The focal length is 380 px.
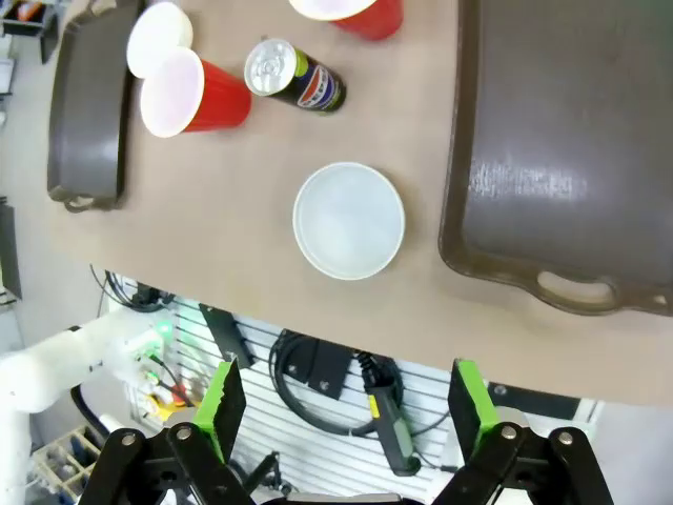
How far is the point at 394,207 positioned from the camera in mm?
375

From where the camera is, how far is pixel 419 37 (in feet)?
1.11

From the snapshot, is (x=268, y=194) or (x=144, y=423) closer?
(x=268, y=194)

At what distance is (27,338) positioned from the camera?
2836 millimetres

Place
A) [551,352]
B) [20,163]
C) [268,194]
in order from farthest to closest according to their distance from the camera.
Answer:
[20,163], [268,194], [551,352]

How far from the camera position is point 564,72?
0.948 feet

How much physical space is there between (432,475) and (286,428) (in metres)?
0.29

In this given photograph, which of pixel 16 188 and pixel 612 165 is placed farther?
pixel 16 188

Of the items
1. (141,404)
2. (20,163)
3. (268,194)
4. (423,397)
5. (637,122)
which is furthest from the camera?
(20,163)

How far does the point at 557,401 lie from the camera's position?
480 mm

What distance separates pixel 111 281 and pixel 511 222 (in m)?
0.81

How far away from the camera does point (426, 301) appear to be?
394 millimetres

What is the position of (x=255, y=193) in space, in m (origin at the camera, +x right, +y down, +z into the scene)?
(-0.105, -0.081, 0.445)

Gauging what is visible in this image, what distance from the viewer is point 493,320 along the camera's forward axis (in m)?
0.37

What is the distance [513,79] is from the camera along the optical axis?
1.020 feet

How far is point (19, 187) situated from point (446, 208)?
11.779 ft

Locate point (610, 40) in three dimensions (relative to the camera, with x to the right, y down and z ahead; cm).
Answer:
(26.3, -21.6, 26.1)

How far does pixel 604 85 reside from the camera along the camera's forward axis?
0.28m

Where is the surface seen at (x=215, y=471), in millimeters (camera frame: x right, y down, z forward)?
(-31, 51, 80)

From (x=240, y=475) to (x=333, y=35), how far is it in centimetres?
84.7

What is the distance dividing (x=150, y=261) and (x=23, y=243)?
3184 millimetres

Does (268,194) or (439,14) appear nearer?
(439,14)

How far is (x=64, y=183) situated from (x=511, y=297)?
0.78 metres
